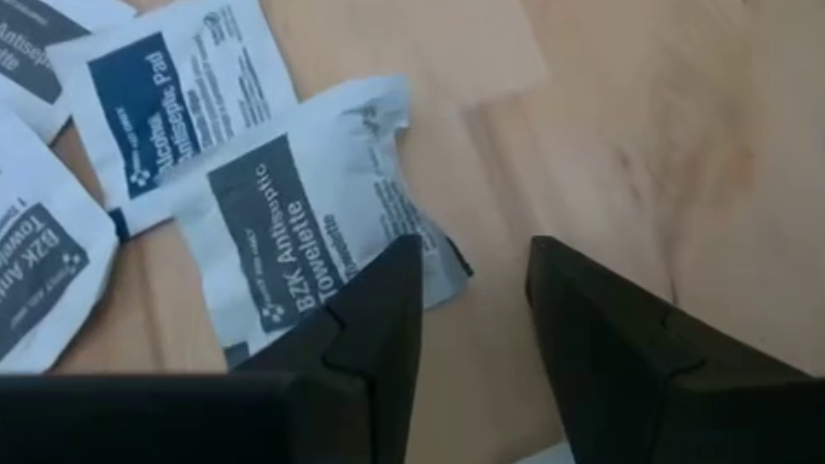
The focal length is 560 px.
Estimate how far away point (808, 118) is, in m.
0.094
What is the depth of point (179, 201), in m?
0.106
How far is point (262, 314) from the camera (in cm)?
10.0
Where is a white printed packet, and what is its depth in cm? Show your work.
Pixel: (175, 80)
Edges: (83, 144), (284, 64)
Size in pixels = √((284 − 83)² + (144 − 64)²) = 216 px
Physical size ≈ 4.4 cm
Distance = focal length × physical size / size in pixels = 560 × 4.4 / 216 = 11.4 cm
